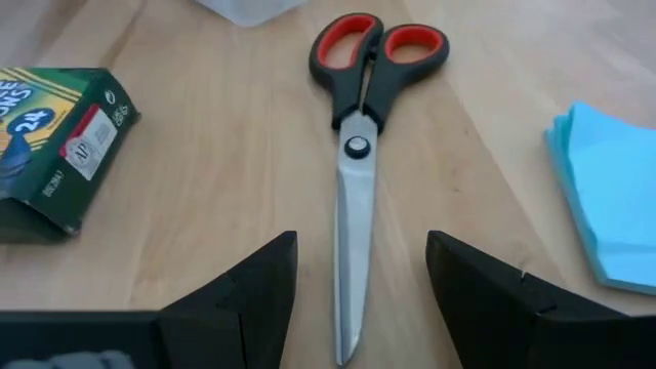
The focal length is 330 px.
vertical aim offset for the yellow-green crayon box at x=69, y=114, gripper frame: 0.04 m up.
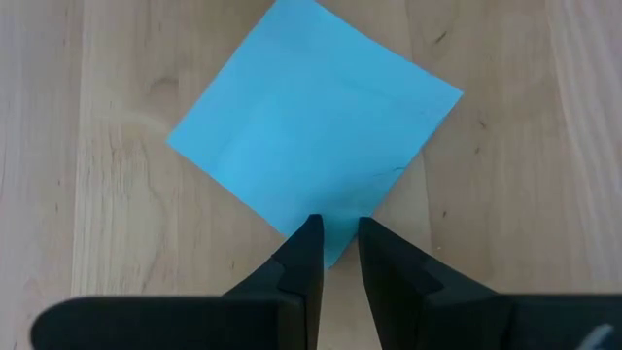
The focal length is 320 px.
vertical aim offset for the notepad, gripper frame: 0.04 m up.
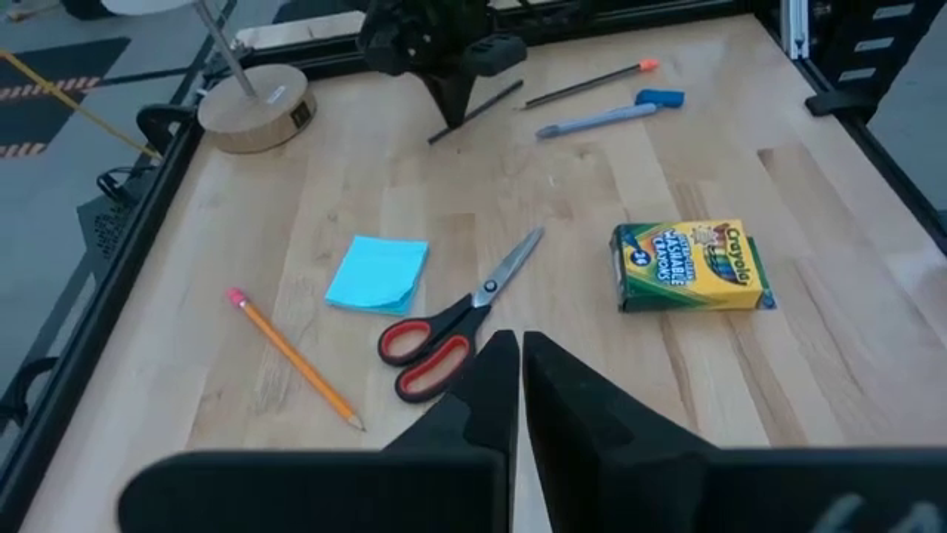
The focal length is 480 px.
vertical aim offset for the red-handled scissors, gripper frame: 0.14 m down.
